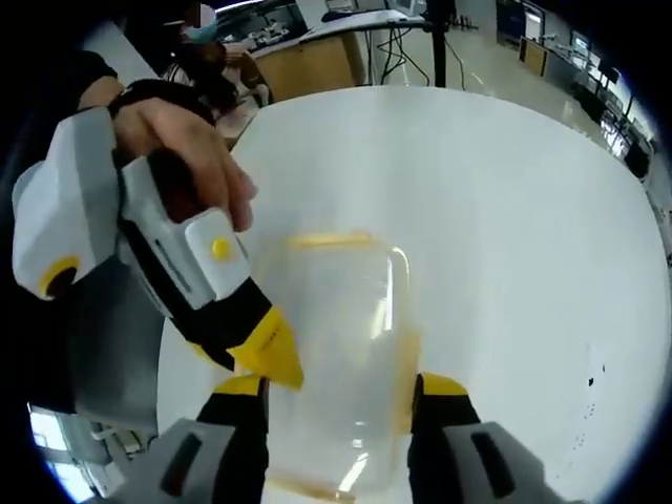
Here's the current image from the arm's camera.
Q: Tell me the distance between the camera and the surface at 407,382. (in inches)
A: 6.5 in
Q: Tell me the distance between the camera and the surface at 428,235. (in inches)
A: 8.0 in
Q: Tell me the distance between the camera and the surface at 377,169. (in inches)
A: 9.7 in
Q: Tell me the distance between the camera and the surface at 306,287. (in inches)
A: 8.6 in
